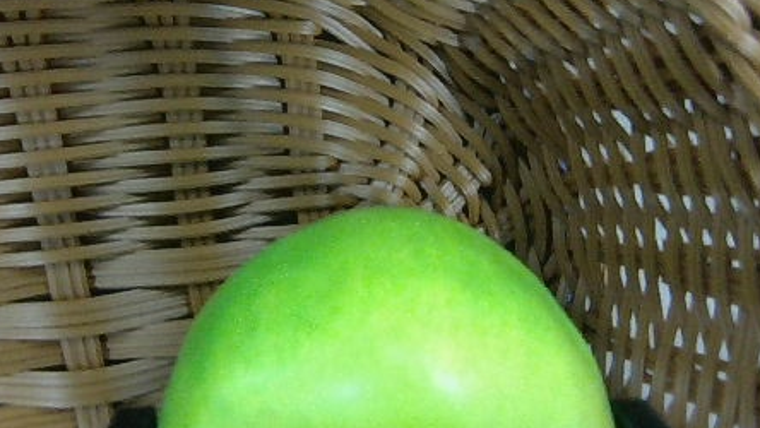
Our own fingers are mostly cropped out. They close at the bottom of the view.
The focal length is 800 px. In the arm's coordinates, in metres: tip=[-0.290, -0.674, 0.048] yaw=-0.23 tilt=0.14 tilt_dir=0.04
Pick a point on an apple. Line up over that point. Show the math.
Apple: at (385, 387)
Where the gripper would land: (377, 427)
Offset right in the picture ≈ -0.007 m
Offset up in the picture ≈ 0.024 m
Picture right, in the arm's axes = (cos(yaw), sin(yaw)) = (cos(-0.23), sin(-0.23)) = (0.974, -0.228)
Picture up, in the arm's axes = (-sin(yaw), cos(yaw)) = (0.228, 0.974)
Move = offset right × picture right + offset up × picture up = -0.007 × (0.974, -0.228) + 0.024 × (0.228, 0.974) = (-0.001, 0.025) m
Goal = tip + move = (-0.290, -0.674) + (-0.001, 0.025) = (-0.291, -0.649) m
Length of the move = √((-0.001)² + 0.025²) = 0.025 m
Lined up before the move (within 0.02 m)? 0.025 ≥ 0.02, so no
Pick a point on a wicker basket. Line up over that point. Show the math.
Wicker basket: at (130, 4)
Where the gripper would land: (377, 427)
Offset right in the picture ≈ -0.048 m
Offset up in the picture ≈ 0.087 m
Picture right, in the arm's axes = (cos(yaw), sin(yaw)) = (cos(-0.23), sin(-0.23)) = (0.974, -0.228)
Picture up, in the arm's axes = (-sin(yaw), cos(yaw)) = (0.228, 0.974)
Move = offset right × picture right + offset up × picture up = -0.048 × (0.974, -0.228) + 0.087 × (0.228, 0.974) = (-0.027, 0.096) m
Goal = tip + move = (-0.290, -0.674) + (-0.027, 0.096) = (-0.317, -0.578) m
Length of the move = √((-0.027)² + 0.096²) = 0.100 m
Lined up before the move (within 0.02 m)? 0.100 ≥ 0.02, so no
